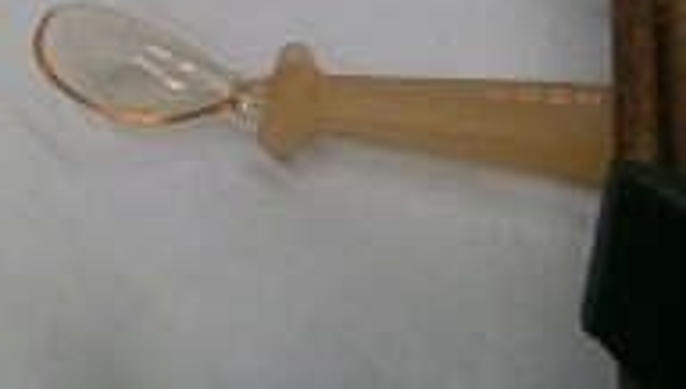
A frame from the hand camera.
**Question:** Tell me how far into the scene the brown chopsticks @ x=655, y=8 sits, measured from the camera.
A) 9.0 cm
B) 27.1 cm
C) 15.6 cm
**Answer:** C

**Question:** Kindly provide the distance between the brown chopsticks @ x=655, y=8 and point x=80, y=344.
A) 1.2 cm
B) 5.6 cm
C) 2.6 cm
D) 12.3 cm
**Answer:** D

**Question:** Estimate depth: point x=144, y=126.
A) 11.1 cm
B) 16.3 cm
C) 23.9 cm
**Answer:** B

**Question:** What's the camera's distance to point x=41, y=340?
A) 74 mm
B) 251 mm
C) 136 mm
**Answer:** C

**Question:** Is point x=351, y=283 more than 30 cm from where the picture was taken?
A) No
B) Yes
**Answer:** A

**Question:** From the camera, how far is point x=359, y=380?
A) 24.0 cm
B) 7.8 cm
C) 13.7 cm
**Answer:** C

